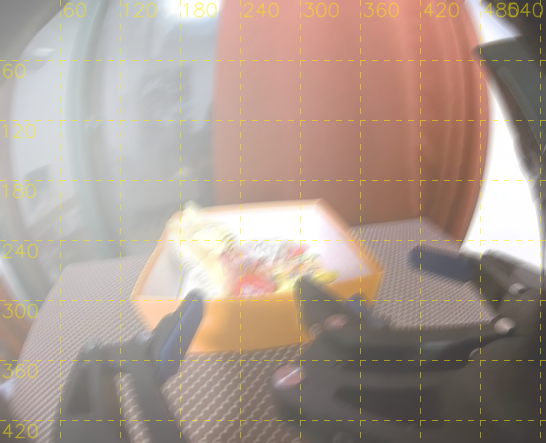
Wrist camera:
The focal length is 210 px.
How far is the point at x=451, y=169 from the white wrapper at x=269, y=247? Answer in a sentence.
The point at x=451, y=169 and the white wrapper at x=269, y=247 sit about 63.8 centimetres from each other.
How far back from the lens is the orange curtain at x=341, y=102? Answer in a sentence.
The distance from the camera to the orange curtain at x=341, y=102 comes out to 37.8 centimetres.
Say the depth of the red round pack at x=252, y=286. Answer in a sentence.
The depth of the red round pack at x=252, y=286 is 28.1 centimetres.
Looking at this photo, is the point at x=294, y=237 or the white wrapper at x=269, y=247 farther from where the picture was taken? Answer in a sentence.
Looking at the point at x=294, y=237 and the white wrapper at x=269, y=247, the one further back is the point at x=294, y=237.
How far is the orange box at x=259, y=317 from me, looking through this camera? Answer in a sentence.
The camera is separated from the orange box at x=259, y=317 by 21.2 centimetres.
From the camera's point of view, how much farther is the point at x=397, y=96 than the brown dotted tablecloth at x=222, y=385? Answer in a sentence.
Measured from the camera, the point at x=397, y=96 sits behind the brown dotted tablecloth at x=222, y=385 by 17.2 centimetres.
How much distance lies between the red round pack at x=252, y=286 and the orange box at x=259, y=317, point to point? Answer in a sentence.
The direct distance between the red round pack at x=252, y=286 and the orange box at x=259, y=317 works out to 7.3 centimetres.
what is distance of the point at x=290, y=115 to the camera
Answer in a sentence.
In camera coordinates, the point at x=290, y=115 has a depth of 37.3 centimetres.
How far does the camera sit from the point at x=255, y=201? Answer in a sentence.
In camera coordinates, the point at x=255, y=201 has a depth of 46.0 centimetres.
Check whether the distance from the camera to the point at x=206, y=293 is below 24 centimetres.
no
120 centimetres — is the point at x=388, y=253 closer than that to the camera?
yes
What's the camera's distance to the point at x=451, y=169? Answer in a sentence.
The z-distance from the camera to the point at x=451, y=169 is 48.4 centimetres.
